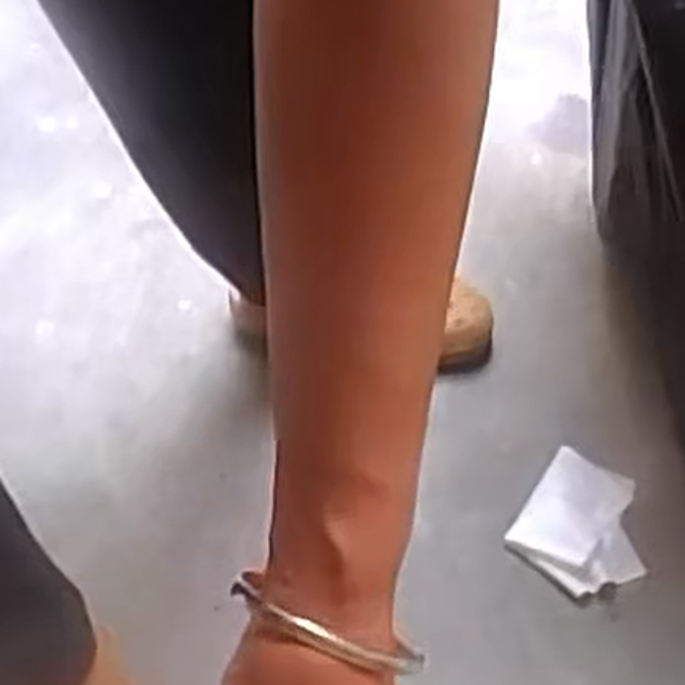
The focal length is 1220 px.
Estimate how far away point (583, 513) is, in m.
0.93
